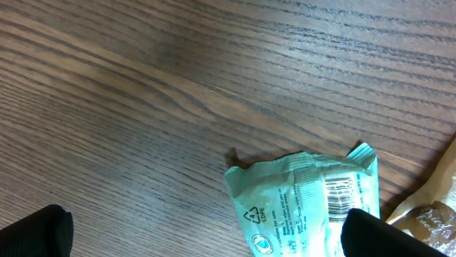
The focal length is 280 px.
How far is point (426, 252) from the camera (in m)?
0.065
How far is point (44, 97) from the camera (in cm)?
17.2
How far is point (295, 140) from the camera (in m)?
0.162
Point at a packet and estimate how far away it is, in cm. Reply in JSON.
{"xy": [296, 194], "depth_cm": 15.1}
